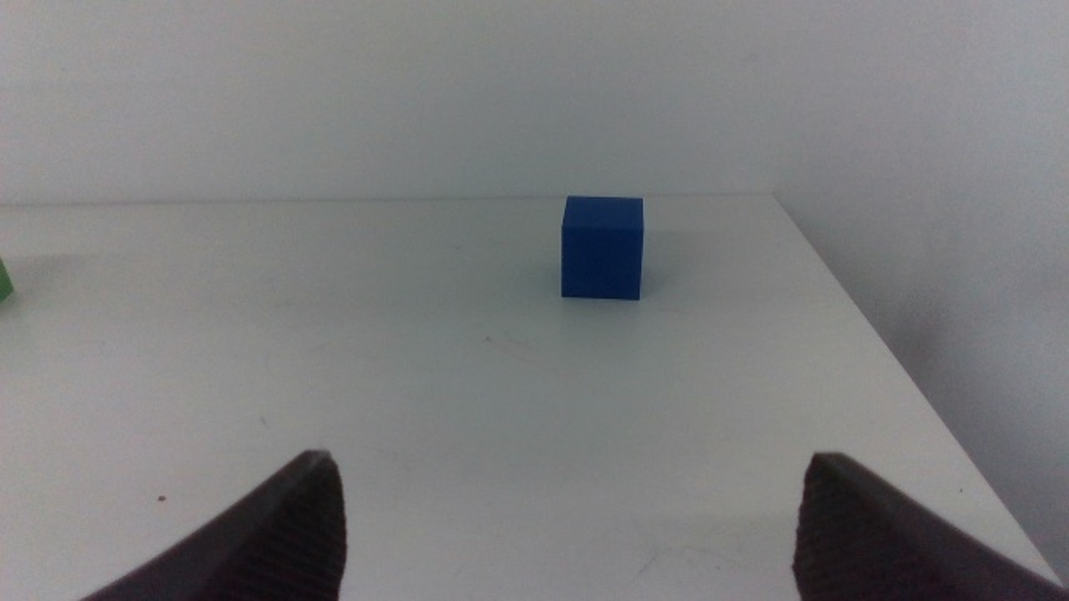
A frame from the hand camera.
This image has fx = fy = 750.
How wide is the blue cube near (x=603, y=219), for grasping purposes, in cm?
4.9 centimetres
